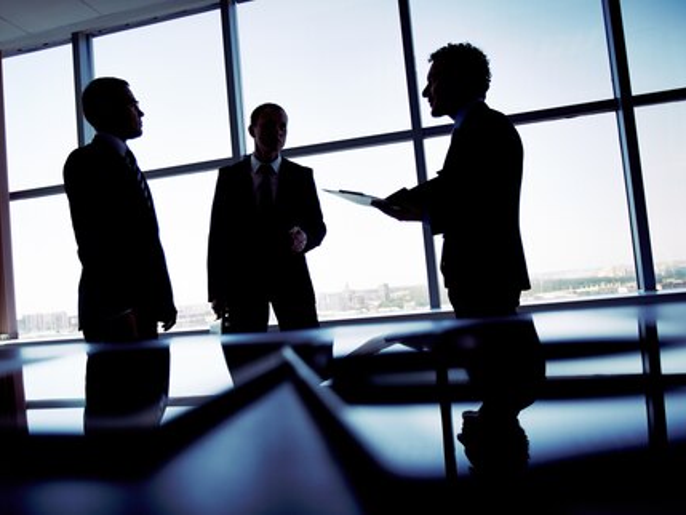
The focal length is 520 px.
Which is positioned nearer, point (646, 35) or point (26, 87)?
point (646, 35)

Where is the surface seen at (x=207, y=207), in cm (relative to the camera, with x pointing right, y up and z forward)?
(-126, 47, 474)

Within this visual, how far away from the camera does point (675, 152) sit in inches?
164

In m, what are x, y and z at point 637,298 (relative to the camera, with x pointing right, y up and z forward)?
(2.04, -0.28, 3.87)

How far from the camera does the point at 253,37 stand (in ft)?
15.3

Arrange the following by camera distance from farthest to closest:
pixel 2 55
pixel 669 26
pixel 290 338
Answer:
1. pixel 2 55
2. pixel 669 26
3. pixel 290 338

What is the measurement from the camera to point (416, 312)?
4225 mm

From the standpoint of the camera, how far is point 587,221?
423 centimetres

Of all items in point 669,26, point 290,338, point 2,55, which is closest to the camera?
point 290,338

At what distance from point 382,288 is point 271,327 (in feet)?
3.27

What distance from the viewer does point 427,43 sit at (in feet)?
14.5

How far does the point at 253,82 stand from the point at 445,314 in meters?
2.58

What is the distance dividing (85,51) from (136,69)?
1.85ft

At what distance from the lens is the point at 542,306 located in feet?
13.1

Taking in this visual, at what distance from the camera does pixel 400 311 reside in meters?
4.35

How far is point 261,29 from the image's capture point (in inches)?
183

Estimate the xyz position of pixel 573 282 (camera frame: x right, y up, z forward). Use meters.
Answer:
(1.76, -0.19, 4.24)

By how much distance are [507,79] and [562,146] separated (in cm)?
68

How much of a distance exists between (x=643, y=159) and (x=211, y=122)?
350 cm

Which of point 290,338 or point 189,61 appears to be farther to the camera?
point 189,61

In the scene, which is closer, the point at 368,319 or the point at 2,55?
the point at 368,319

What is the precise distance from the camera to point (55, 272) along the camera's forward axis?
498cm

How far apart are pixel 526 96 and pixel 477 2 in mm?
901
